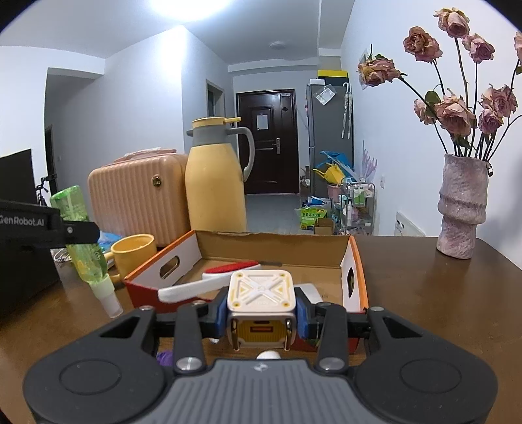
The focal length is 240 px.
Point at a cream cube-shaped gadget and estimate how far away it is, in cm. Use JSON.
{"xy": [261, 305], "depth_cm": 11.4}
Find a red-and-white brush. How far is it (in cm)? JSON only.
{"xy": [208, 284], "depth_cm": 29.6}
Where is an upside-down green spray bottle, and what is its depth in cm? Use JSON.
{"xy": [89, 263], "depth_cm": 17.1}
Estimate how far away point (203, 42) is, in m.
2.686
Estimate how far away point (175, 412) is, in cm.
3.8
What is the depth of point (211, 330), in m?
0.094
